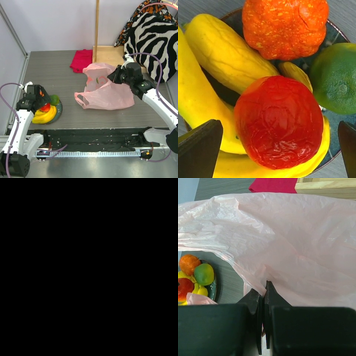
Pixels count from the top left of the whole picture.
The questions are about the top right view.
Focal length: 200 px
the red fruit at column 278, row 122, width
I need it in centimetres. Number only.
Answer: 7
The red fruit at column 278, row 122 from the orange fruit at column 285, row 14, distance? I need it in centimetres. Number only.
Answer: 8
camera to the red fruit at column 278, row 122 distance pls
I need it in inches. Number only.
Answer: 6
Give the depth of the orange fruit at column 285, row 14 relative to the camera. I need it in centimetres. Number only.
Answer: 16
